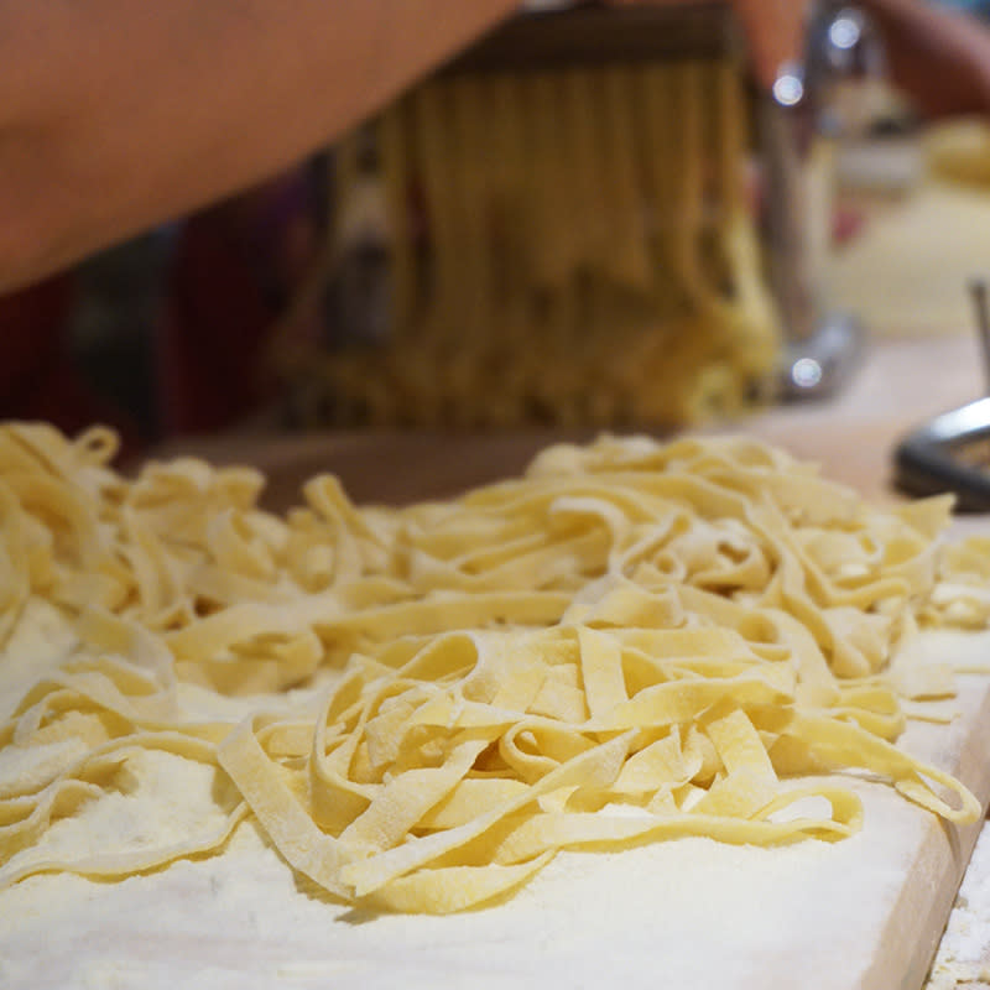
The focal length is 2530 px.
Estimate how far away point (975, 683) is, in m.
0.601
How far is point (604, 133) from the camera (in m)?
0.885
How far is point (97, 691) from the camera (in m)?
0.588
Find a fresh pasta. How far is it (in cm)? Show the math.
Position in the image: (550, 253)
Opposite edges: (290, 316), (746, 208)
Apparent span = √((746 - 290)² + (316 - 208)²) = 469 px
Real span ≈ 16.5 cm
Distance = focal length · real span / apparent span = 2530 · 16.5 / 469 = 89.0 cm
